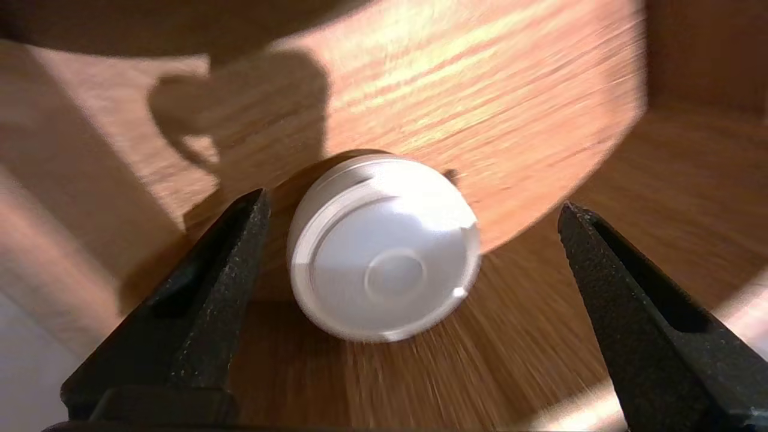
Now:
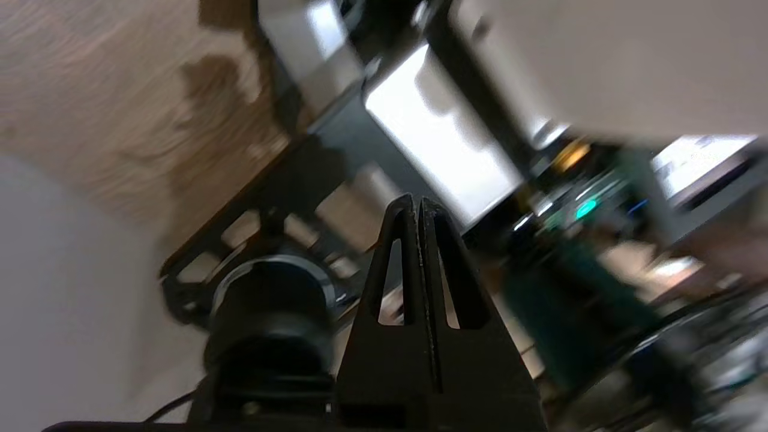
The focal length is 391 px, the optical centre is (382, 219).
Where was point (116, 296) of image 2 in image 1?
out of view
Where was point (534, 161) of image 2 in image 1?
out of view
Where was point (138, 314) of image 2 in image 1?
out of view
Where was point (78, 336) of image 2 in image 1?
out of view
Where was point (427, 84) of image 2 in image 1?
out of view
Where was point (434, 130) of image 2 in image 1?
out of view
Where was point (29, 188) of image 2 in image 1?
out of view
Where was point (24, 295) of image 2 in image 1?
out of view
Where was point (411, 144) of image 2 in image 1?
out of view
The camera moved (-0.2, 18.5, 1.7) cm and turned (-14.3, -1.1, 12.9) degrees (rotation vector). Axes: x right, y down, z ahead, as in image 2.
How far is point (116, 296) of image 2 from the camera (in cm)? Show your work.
Same point in image 1: out of view, so can't triangulate
Depth by eye ≈ 71.4 cm
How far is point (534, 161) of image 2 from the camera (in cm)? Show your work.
Same point in image 1: out of view, so can't triangulate
Depth by eye ≈ 30.5 cm
